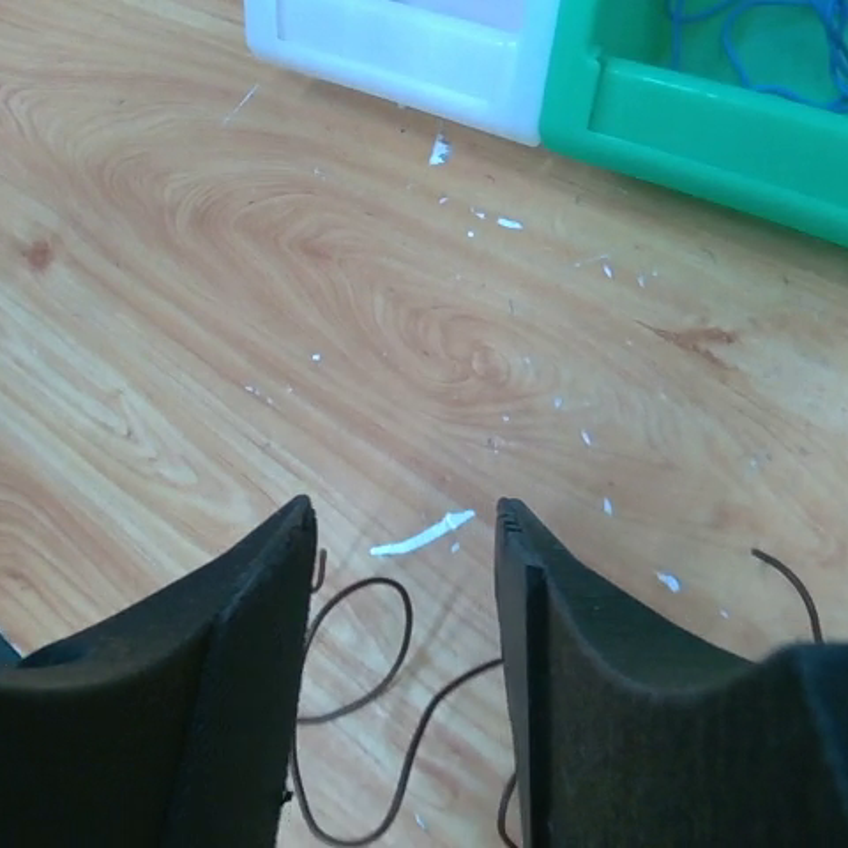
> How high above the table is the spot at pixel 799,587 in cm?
0.0cm.
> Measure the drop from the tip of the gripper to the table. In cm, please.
7.8cm.
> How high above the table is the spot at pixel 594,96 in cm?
4.2cm.
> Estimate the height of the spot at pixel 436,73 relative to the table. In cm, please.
3.6cm.
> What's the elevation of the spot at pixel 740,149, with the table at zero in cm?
3.9cm.
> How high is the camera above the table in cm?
21.7cm.
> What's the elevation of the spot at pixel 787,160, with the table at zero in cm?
3.9cm.
